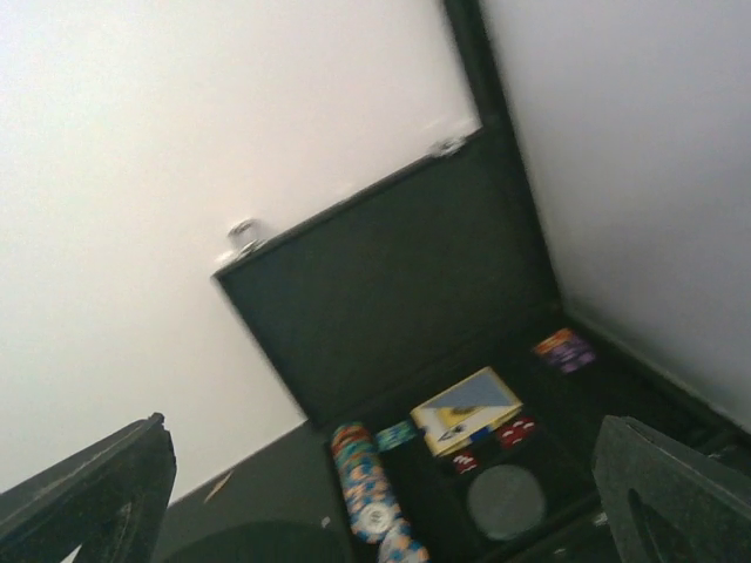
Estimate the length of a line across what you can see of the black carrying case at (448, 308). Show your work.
Real span ≈ 30.4 cm
Opposite edges: (296, 399), (546, 251)
Span in the image = √((546 - 296)² + (399 - 251)²) = 291 px
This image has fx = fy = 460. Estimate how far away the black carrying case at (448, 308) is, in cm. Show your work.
Depth = focal length · real span / span in the image = 460 · 30.4 / 291 = 48.1 cm
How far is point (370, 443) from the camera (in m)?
0.447
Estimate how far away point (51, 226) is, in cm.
38.9
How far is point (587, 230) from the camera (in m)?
0.399
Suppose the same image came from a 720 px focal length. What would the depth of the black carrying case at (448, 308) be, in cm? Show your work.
Depth = focal length · real span / span in the image = 720 · 30.4 / 291 = 75.2 cm
